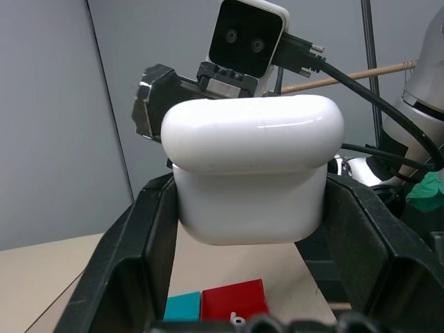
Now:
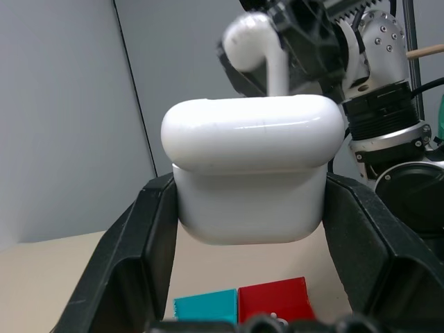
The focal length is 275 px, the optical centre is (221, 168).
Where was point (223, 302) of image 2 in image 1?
[188, 304]
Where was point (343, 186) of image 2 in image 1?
on the gripper
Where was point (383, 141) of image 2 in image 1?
hidden
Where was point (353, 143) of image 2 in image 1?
hidden
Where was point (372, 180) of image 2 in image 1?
hidden
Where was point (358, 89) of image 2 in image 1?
hidden
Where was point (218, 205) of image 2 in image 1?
moved
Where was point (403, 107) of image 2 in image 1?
hidden
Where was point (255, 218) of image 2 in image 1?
moved
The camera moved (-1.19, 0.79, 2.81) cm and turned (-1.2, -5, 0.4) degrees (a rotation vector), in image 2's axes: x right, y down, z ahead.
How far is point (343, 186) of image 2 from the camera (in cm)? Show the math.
Same point in image 1: it moves with the camera, so can't triangulate
Depth ~ 7.9 cm
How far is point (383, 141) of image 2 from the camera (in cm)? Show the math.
Same point in image 1: hidden, so can't triangulate
Depth ~ 24.3 cm
